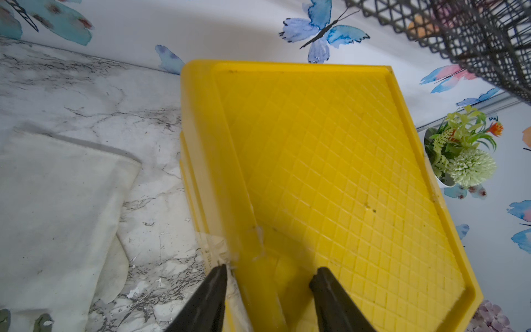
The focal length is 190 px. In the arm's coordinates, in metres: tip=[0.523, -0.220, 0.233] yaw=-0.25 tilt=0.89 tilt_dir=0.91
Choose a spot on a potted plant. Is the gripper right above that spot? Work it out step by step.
Potted plant: pixel (463, 165)
Spot straight below the gripper: (268, 274)
Error right in the image ≈ 0.411 m
Error up in the image ≈ 0.132 m
Image right, in the arm's axes = (cos(yaw), sin(yaw)) = (cos(-0.25), sin(-0.25)) = (0.969, -0.247)
Image up, in the arm's axes = (-sin(yaw), cos(yaw)) = (0.247, 0.969)
Move = error right · image right + error up · image up = 0.411 · (0.969, -0.247) + 0.132 · (0.247, 0.969) = (0.431, 0.026) m
New position = tip + move = (0.523, -0.220) + (0.431, 0.026) = (0.954, -0.194) m
Length of the move = √(0.431² + 0.026²) = 0.432 m
Lined up (within 0.02 m)? 0.432 ≥ 0.02, so no
